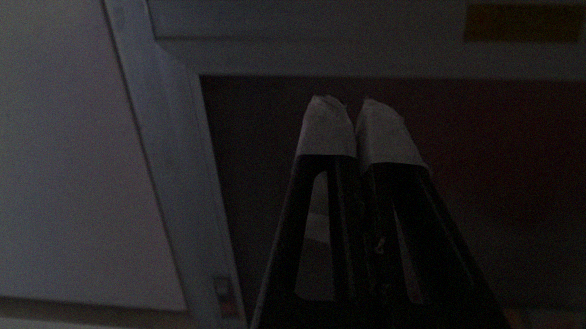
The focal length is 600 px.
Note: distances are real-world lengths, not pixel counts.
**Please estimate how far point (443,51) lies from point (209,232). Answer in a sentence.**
My estimate is 345 mm.

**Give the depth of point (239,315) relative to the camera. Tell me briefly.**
Approximately 802 mm.

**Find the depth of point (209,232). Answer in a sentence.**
It's roughly 701 mm from the lens.

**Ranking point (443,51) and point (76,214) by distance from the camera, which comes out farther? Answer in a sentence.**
The farther one is point (76,214).

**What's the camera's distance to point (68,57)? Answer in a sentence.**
The camera is 830 mm from point (68,57).

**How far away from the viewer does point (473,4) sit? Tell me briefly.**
Close to 473 mm.

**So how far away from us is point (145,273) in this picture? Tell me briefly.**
Roughly 1131 mm from the viewpoint.

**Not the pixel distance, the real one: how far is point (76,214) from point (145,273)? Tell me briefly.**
Straight line: 175 mm.

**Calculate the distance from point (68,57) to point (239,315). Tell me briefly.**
Looks like 422 mm.

